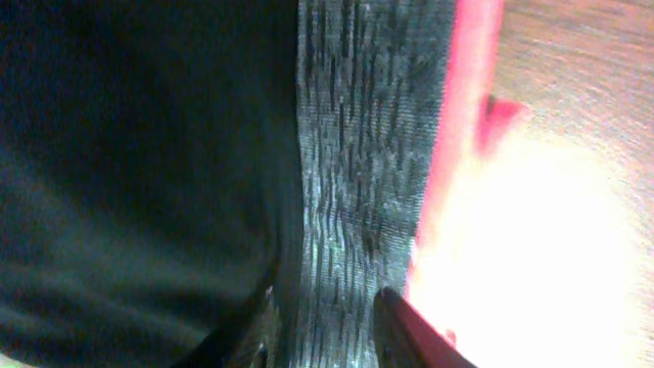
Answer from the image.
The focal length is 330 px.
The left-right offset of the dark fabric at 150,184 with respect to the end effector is 7 cm left.
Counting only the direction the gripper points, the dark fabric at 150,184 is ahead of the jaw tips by 4 cm.
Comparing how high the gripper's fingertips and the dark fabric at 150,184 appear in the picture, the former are lower.
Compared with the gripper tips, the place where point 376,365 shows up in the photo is lower.
